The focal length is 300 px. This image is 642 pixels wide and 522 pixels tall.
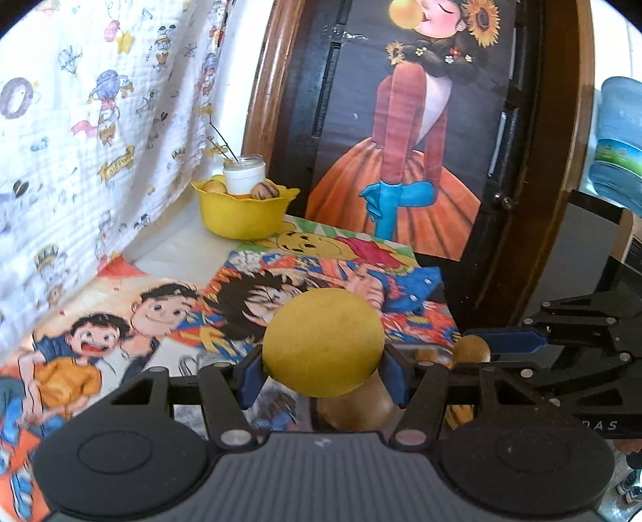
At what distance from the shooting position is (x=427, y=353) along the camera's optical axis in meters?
0.317

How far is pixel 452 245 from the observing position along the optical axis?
39.75 inches

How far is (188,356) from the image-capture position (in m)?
0.266

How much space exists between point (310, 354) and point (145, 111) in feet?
1.177

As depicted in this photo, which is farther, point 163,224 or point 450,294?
point 450,294

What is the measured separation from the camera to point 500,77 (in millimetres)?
728

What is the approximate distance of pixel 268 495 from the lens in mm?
41

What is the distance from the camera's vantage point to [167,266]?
0.421 meters

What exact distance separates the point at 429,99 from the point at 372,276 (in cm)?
68.5

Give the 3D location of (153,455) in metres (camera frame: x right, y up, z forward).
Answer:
(-0.036, -0.037, 0.047)

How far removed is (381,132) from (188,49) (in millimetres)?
638

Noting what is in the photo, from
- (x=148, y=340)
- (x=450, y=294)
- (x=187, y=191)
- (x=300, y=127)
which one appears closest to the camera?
(x=148, y=340)

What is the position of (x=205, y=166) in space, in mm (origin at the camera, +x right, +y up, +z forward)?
(-249, 235, 561)

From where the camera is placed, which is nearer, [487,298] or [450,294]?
[487,298]

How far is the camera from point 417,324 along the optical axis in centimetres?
41.6

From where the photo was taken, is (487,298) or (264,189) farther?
(487,298)

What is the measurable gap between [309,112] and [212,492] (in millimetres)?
935

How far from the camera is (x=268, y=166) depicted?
676mm

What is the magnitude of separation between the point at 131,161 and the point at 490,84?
106.6 cm

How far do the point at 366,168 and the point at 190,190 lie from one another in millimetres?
549

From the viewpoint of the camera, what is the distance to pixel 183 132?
410 mm

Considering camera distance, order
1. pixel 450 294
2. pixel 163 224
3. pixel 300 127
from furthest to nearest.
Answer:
pixel 450 294 → pixel 300 127 → pixel 163 224

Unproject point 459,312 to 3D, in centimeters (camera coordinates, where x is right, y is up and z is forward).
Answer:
(56.3, -14.1, 114.0)
